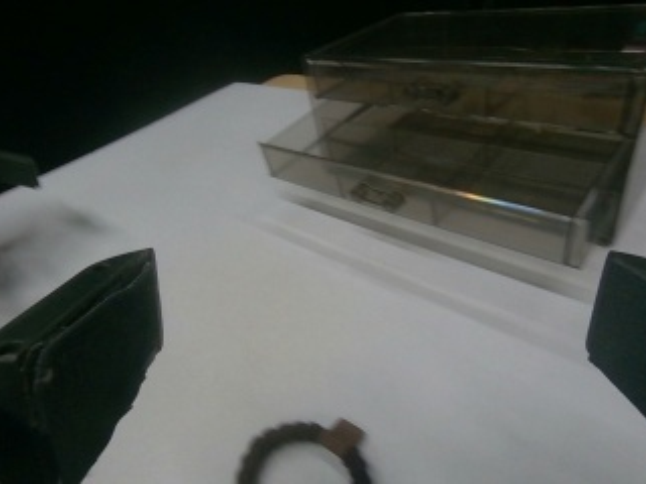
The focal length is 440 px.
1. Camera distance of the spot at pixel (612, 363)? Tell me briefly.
Looks like 8.4 centimeters.
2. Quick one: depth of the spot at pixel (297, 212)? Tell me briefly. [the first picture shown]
Maybe 35.9 centimeters.
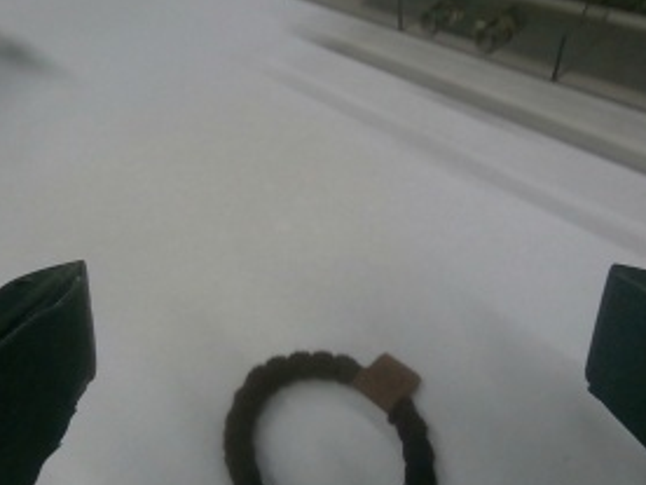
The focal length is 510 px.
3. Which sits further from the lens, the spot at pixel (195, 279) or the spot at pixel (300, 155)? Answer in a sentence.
I'd go with the spot at pixel (300, 155).
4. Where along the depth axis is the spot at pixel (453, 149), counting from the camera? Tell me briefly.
Close to 22.6 centimeters.
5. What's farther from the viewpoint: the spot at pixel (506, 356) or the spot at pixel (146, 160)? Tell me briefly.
the spot at pixel (146, 160)
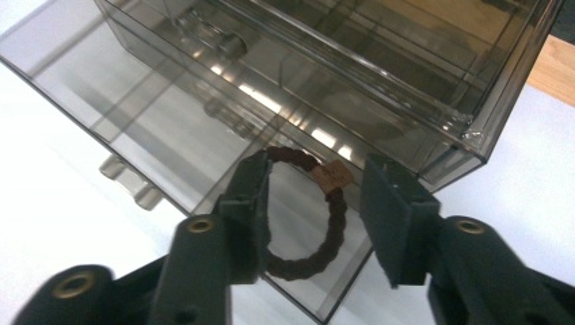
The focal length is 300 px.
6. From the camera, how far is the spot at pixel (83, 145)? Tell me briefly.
Roughly 20.1 centimeters from the viewpoint.
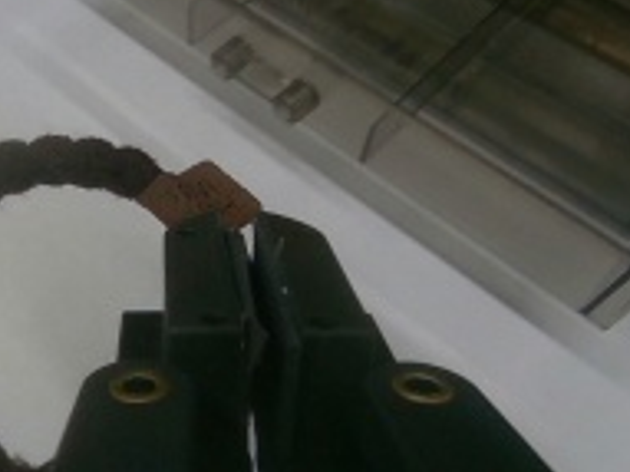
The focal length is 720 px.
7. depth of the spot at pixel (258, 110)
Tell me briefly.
Somewhere near 27.3 centimeters.
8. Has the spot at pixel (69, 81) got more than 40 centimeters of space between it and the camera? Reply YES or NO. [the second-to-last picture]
NO
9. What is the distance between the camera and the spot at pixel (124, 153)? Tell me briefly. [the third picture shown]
20.0 centimeters, roughly.
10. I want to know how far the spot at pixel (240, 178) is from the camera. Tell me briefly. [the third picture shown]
Roughly 8.6 centimeters from the viewpoint.
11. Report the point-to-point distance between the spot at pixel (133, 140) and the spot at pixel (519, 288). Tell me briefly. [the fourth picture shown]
About 14.0 centimeters.
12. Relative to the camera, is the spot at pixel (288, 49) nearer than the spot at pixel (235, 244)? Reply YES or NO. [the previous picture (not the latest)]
NO
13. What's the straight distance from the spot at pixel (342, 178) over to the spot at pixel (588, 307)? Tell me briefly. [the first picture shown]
About 15.9 centimeters.
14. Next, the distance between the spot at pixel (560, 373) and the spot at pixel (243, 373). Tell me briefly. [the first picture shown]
Somewhere around 16.0 centimeters.
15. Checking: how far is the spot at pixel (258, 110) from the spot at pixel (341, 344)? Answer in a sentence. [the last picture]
My estimate is 20.6 centimeters.
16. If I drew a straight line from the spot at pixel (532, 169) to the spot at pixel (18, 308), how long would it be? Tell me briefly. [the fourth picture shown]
Straight line: 18.1 centimeters.
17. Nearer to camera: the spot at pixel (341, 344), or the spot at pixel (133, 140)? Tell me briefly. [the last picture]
The spot at pixel (341, 344), it seems.
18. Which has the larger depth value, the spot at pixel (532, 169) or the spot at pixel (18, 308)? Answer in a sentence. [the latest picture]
The spot at pixel (532, 169) is further away.
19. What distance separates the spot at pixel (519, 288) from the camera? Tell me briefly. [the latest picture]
24.8 centimeters or so.
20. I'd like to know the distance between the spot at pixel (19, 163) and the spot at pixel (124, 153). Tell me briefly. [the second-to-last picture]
Best guess: 6.8 centimeters.
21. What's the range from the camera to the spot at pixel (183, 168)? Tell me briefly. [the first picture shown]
47.7 centimeters or so.
